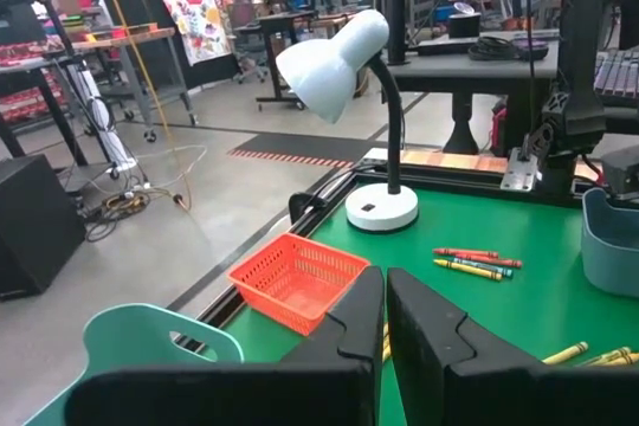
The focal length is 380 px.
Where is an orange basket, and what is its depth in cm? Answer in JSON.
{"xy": [295, 277], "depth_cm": 54.9}
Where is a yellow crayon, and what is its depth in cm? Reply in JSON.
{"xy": [579, 348], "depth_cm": 39.5}
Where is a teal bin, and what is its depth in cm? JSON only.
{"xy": [127, 331], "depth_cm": 36.2}
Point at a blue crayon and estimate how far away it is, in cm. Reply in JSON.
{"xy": [479, 265], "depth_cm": 52.5}
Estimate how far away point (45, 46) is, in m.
2.700
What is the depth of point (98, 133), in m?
3.086
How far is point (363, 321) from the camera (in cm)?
7.2
